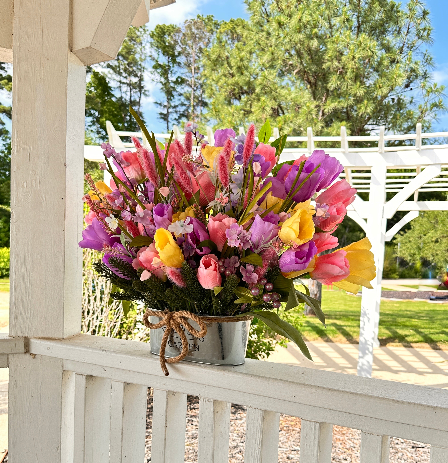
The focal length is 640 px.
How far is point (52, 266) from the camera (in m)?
1.659
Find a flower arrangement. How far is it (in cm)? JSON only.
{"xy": [223, 226], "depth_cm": 125.3}
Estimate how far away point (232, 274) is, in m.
1.263
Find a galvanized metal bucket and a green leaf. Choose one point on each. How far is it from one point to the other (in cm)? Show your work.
Galvanized metal bucket: at (208, 345), depth ≈ 139.1 cm
Green leaf: at (281, 328), depth ≈ 127.6 cm
Gap across the image ≈ 15.6 cm
Depth gap = 139.1 - 127.6 = 11.5 cm
Straight-line distance = √(gap across the image² + depth gap²) = √(15.6² + 11.5²) = 19.4 cm
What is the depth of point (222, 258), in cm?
129.4
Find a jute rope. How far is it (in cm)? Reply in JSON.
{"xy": [176, 326], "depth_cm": 135.8}
